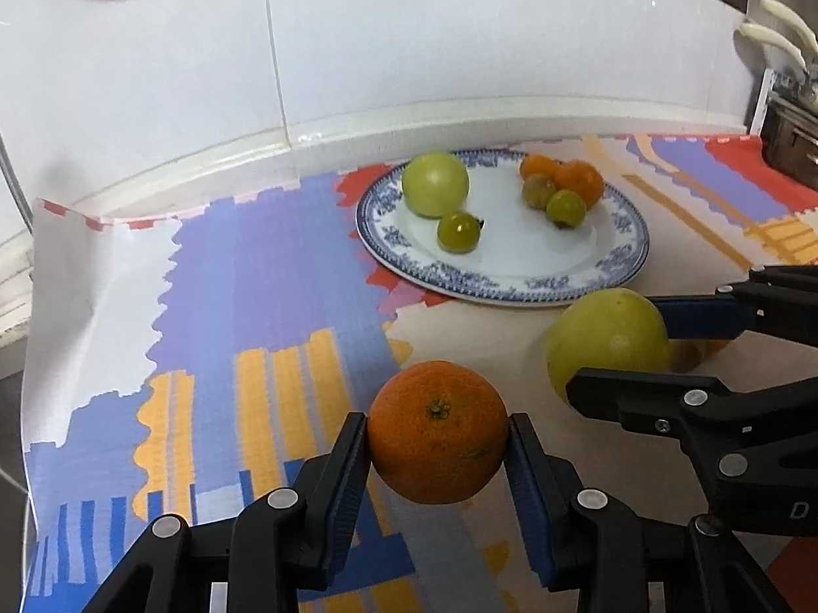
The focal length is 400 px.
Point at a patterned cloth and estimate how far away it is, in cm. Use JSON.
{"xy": [216, 341], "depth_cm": 21.4}
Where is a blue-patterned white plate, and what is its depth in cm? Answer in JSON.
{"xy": [523, 261], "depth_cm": 25.7}
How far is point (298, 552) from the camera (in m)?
0.067
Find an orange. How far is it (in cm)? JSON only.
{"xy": [435, 421], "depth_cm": 10.1}
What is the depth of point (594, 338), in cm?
13.2
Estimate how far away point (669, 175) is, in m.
0.382
